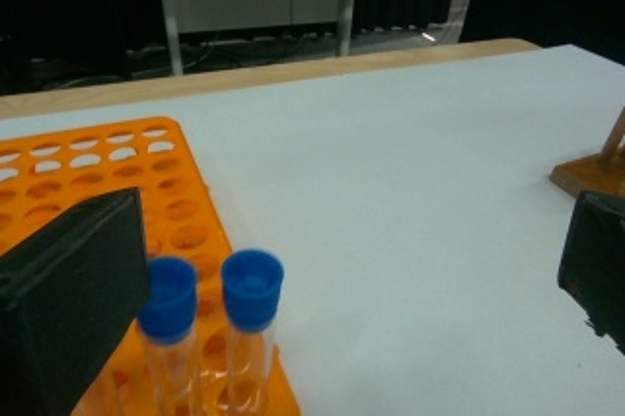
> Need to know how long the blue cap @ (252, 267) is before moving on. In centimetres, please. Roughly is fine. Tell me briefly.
2 cm or so.
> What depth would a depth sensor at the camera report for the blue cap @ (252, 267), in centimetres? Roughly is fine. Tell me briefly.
Depth: 11 cm.
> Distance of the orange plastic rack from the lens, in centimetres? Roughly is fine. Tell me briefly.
Its depth is about 25 cm.
